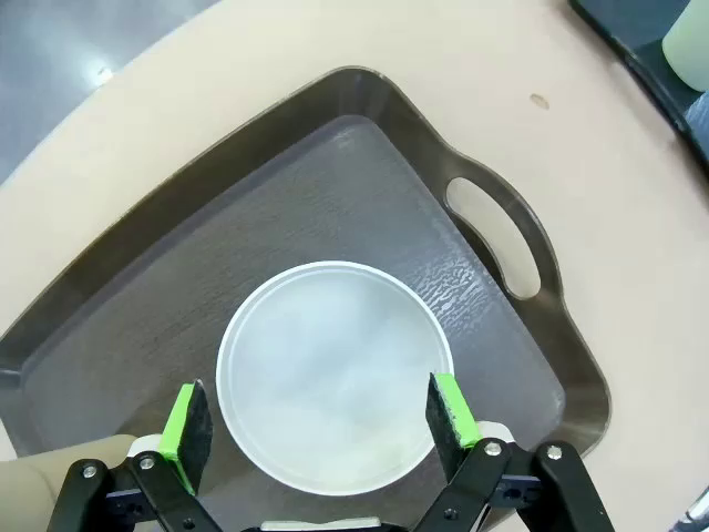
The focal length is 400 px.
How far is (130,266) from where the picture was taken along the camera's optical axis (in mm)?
255

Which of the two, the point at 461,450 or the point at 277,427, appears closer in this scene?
the point at 461,450

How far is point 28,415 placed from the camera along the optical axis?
0.799ft

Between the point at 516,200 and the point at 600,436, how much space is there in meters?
0.15

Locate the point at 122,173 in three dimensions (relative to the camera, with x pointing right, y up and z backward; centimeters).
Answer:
(-17.1, 7.8, -26.8)

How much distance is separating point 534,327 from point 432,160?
0.12 metres

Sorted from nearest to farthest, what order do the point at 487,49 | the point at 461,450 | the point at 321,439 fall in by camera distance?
the point at 461,450
the point at 321,439
the point at 487,49

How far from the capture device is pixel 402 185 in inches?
9.78

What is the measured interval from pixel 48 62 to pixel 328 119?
1734mm

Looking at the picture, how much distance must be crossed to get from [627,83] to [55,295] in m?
0.48

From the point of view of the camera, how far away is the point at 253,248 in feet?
0.82

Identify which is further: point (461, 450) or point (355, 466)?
point (355, 466)

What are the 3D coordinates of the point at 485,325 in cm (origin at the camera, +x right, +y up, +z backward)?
(8.5, -3.1, -23.4)

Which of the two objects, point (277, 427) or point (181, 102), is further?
point (181, 102)

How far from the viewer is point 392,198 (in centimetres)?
24.8

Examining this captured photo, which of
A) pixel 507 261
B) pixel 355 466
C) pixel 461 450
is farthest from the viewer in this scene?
pixel 507 261

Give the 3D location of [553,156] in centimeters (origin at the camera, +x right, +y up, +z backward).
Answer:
(14.5, 8.3, -24.9)

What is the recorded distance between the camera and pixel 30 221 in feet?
0.89

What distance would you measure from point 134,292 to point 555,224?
29.0cm

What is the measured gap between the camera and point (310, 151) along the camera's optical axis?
25.6cm

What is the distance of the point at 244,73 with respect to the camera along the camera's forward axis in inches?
10.67

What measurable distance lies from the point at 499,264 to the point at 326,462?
0.15 metres

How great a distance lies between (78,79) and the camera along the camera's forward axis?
1.15 meters
